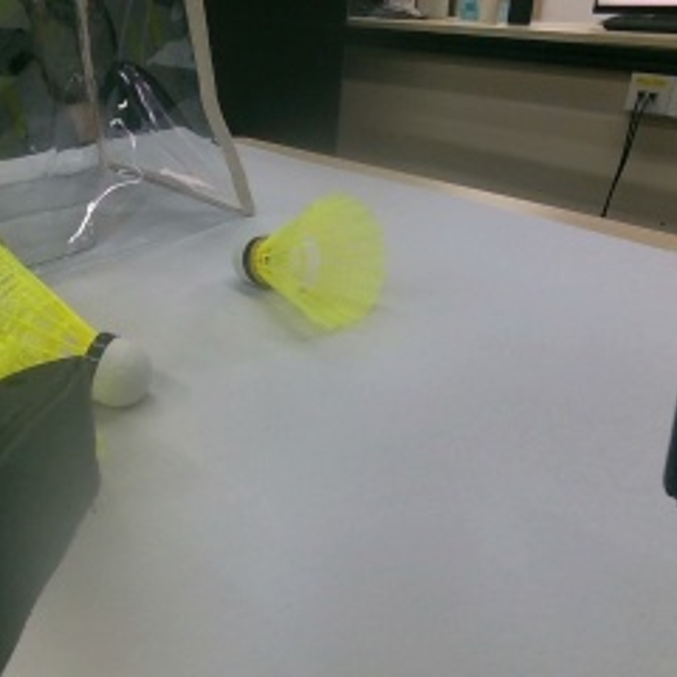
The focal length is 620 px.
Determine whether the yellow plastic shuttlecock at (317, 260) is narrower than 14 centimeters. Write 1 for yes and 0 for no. 1
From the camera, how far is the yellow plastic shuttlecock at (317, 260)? 327 millimeters.
